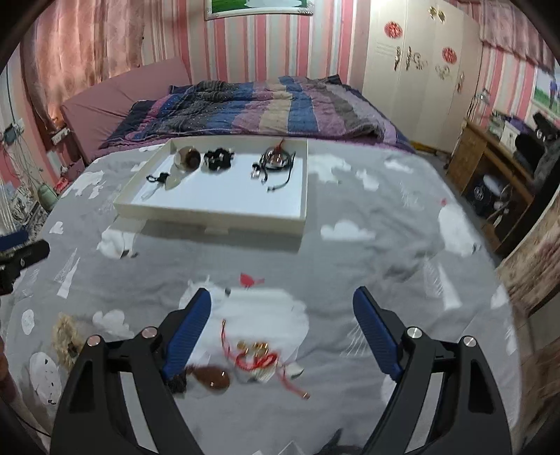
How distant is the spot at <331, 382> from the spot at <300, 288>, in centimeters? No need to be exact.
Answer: 12 centimeters
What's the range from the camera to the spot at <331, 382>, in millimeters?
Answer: 172 millimeters
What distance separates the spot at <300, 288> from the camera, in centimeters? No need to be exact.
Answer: 24 centimeters
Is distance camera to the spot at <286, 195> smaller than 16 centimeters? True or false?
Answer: false
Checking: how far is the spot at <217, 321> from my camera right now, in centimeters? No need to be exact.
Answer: 21 centimeters
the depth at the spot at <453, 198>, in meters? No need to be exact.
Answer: 0.38 meters
